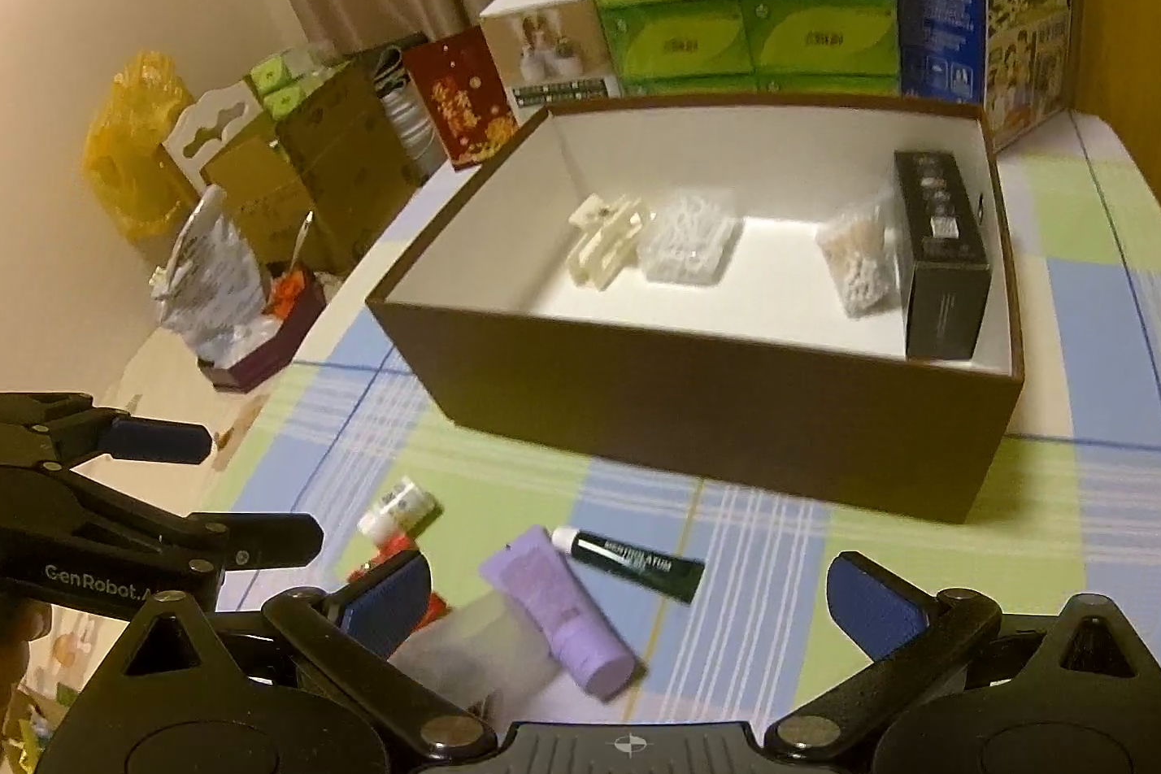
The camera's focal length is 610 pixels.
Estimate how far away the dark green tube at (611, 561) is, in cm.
33.1
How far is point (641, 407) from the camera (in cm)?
30.4
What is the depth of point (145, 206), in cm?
109.2
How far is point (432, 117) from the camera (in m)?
0.606
